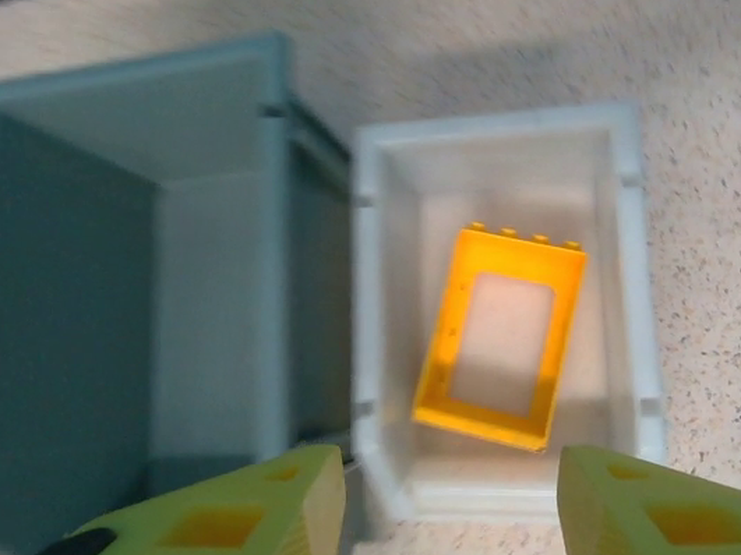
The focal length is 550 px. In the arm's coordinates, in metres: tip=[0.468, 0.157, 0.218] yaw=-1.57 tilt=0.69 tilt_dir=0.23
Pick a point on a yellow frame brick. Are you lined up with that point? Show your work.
Yellow frame brick: pixel (475, 421)
Spot straight below the gripper: (517, 414)
Error right in the image ~ -0.019 m
Error up in the image ~ -0.003 m
Image right, in the arm's axes = (cos(yaw), sin(yaw)) = (cos(-1.57), sin(-1.57)) = (0.001, -1.000)
Image up, in the arm's axes = (-sin(yaw), cos(yaw)) = (1.000, 0.001)
Move = error right * image right + error up * image up = -0.019 * (0.001, -1.000) + (-0.003) * (1.000, 0.001) = (-0.003, 0.019) m
Target = tip + move = (0.468, 0.157) + (-0.003, 0.019) = (0.465, 0.176) m
Distance to move = sqrt((-0.003)**2 + 0.019**2) = 0.019 m
Lined up (within 0.02 m)? 0.019 < 0.02, so yes
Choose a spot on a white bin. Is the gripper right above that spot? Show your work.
White bin: pixel (630, 278)
Spot straight below the gripper: (517, 414)
Error right in the image ~ 0.050 m
Error up in the image ~ 0.055 m
Image right, in the arm's axes = (cos(yaw), sin(yaw)) = (cos(-1.57), sin(-1.57)) = (0.001, -1.000)
Image up, in the arm's axes = (-sin(yaw), cos(yaw)) = (1.000, 0.001)
Move = error right * image right + error up * image up = 0.050 * (0.001, -1.000) + 0.055 * (1.000, 0.001) = (0.055, -0.050) m
Target = tip + move = (0.468, 0.157) + (0.055, -0.050) = (0.523, 0.107) m
Distance to move = sqrt(0.055**2 + (-0.050)**2) = 0.074 m
Lined up (within 0.02 m)? 0.074 >= 0.02, so no
